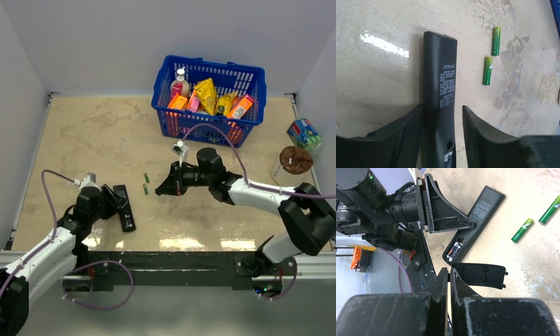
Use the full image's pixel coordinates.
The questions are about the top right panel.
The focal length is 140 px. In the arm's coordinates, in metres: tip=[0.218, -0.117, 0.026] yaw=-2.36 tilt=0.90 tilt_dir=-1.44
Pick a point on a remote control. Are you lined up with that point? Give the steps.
Remote control: at (440, 84)
Where the gripper would land, going straight down: (442, 107)
Offset right in the image ~ -0.009 m
Offset up in the image ~ 0.028 m
Image right, in the arm's axes = (cos(yaw), sin(yaw)) = (cos(-2.36), sin(-2.36)) = (-0.710, -0.704)
Image up, in the arm's axes = (-sin(yaw), cos(yaw)) = (0.704, -0.710)
Move = offset right * image right + offset up * image up = -0.009 * (-0.710, -0.704) + 0.028 * (0.704, -0.710) = (0.026, -0.014) m
Target = tip + move = (0.218, -0.117) + (0.026, -0.014) = (0.244, -0.131) m
Length of the move = sqrt(0.026**2 + (-0.014)**2) = 0.030 m
Lined up (within 0.02 m)? 0.030 >= 0.02, so no
